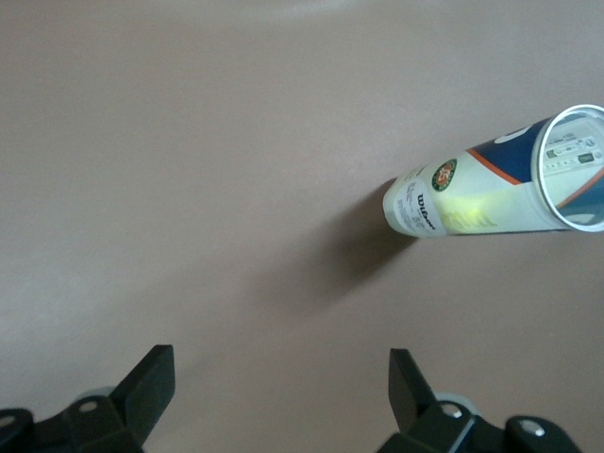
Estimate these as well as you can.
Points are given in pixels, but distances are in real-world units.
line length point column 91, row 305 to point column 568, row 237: 56.0 cm.
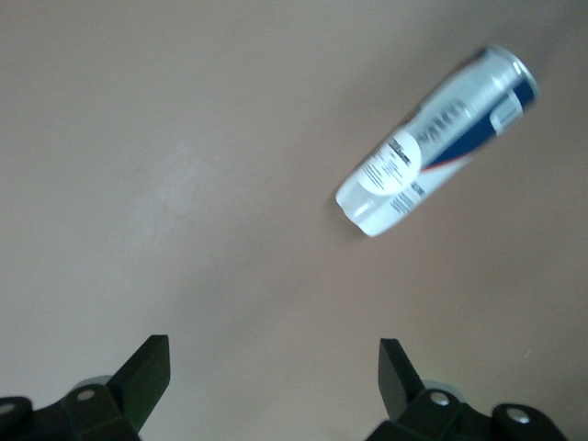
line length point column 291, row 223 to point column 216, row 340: 22.4 cm.
